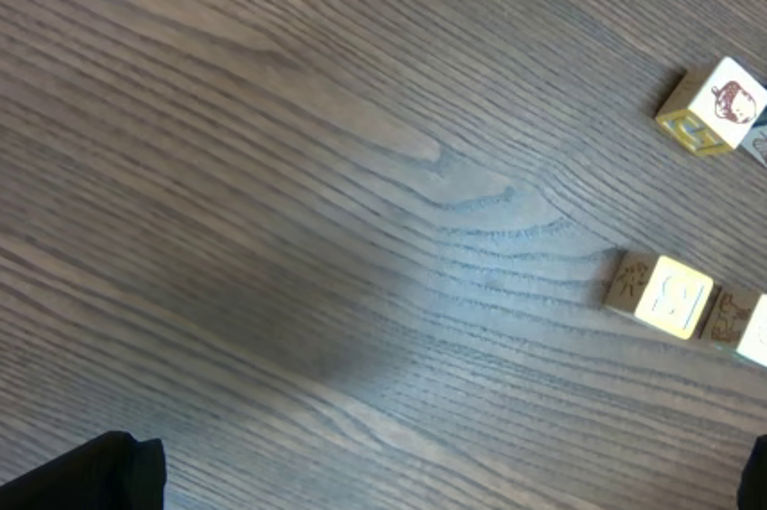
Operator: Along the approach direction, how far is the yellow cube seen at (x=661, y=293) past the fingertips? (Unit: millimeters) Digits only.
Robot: 158
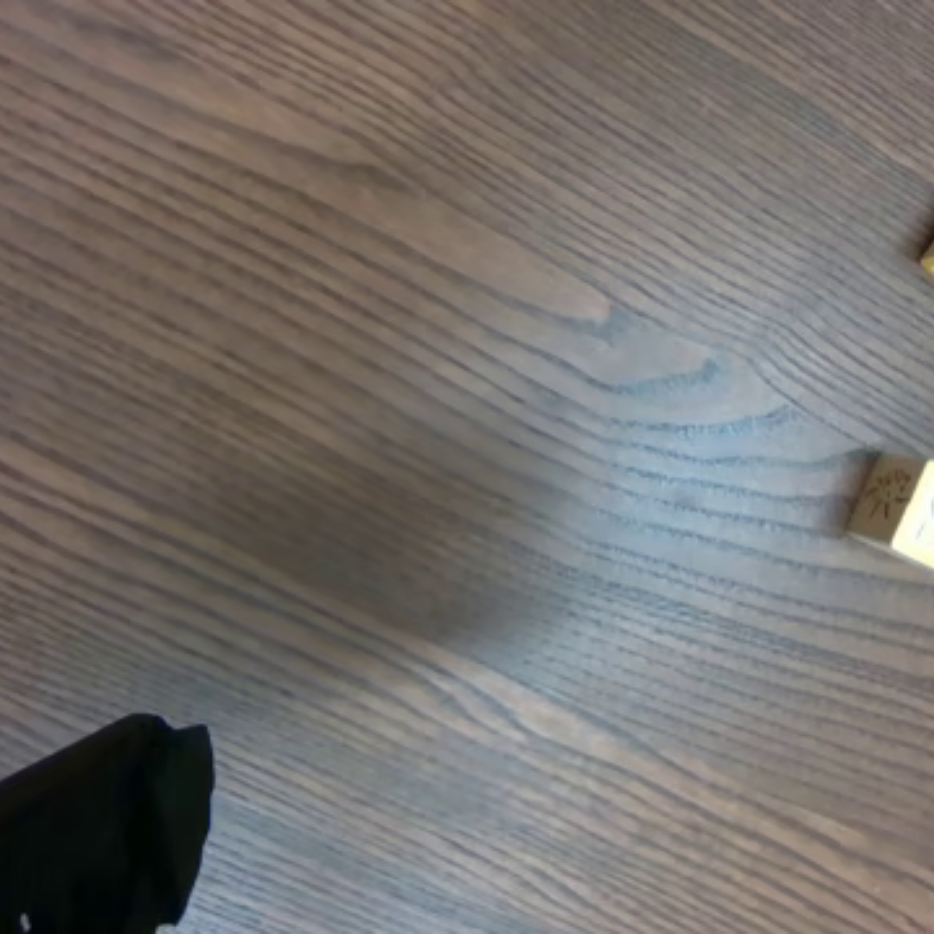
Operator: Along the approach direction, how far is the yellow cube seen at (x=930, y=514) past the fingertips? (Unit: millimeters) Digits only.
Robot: 158
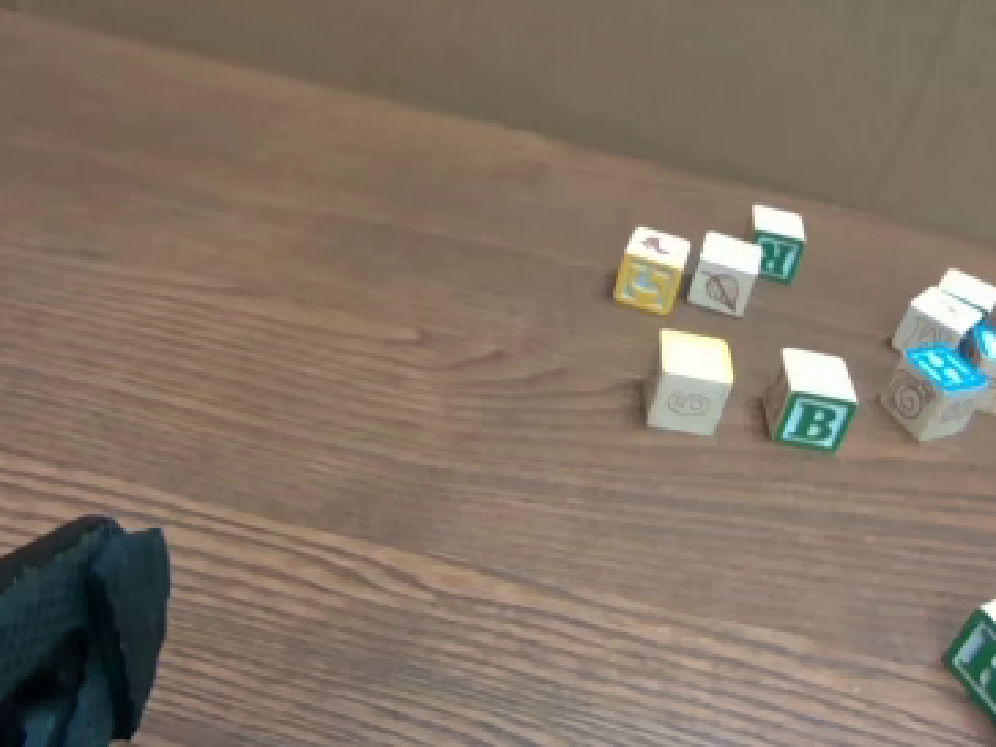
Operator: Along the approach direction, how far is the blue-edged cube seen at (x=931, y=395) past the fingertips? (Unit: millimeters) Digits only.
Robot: 268
